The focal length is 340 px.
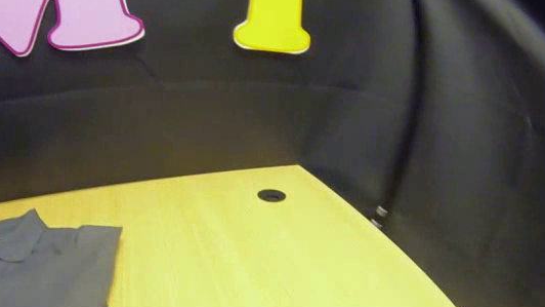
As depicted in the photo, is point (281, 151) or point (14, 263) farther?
point (281, 151)

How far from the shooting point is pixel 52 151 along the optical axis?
1.661 feet

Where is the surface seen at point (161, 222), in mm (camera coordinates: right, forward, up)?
(-173, 489, -122)

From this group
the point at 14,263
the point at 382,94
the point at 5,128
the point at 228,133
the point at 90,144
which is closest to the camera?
the point at 14,263

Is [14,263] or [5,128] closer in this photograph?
[14,263]

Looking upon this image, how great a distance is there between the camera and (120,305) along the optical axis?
11.82 inches

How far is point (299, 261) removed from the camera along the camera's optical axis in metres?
0.432

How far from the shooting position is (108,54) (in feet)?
1.556

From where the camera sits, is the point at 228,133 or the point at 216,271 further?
the point at 228,133

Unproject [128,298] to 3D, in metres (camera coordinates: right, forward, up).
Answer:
(-0.155, 0.314, -0.184)

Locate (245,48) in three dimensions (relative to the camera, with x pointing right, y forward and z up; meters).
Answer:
(-0.030, 0.588, 0.216)

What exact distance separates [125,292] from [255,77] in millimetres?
481

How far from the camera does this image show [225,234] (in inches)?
18.77

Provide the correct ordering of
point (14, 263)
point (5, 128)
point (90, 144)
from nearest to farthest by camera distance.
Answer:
point (14, 263)
point (5, 128)
point (90, 144)

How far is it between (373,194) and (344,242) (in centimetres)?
39.4

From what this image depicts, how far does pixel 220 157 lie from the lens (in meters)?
0.690

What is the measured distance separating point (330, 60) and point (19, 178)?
2.243ft

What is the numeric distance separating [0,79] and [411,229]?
92.2cm

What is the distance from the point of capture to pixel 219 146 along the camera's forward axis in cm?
67.5

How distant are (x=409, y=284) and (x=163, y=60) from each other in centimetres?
53.3

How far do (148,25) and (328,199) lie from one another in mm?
464

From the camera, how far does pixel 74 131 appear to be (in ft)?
1.676

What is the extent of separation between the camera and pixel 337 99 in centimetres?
74.1
